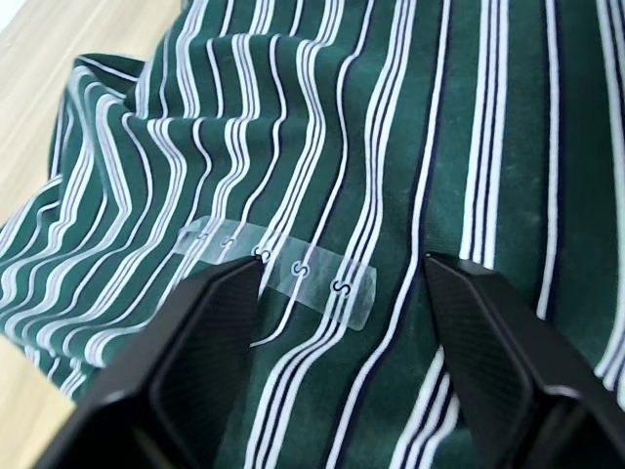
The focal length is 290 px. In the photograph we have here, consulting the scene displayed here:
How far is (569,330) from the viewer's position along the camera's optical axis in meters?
0.070

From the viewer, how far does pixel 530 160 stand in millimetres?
88

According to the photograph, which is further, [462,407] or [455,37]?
[455,37]

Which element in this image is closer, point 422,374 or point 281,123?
point 422,374

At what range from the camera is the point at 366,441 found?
0.269 ft

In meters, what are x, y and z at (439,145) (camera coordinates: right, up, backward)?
(0.041, 0.036, -0.102)

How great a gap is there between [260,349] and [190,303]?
4.1 centimetres

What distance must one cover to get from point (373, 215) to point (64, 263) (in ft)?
0.497

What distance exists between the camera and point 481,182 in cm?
9.3

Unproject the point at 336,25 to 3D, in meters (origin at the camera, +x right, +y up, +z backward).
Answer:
(0.007, 0.100, -0.132)

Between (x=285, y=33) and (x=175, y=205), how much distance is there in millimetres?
95

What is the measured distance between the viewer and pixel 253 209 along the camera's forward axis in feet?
0.403

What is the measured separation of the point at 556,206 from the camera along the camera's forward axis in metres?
0.082

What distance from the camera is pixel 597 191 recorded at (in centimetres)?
7.7

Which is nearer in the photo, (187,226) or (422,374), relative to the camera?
(422,374)

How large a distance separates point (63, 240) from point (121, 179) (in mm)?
47

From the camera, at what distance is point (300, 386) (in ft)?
0.293

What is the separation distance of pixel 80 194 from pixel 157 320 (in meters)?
0.141

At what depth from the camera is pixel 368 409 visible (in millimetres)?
85

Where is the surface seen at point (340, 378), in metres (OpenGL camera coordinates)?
(0.006, -0.039, -0.089)

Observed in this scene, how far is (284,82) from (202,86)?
4.8 cm
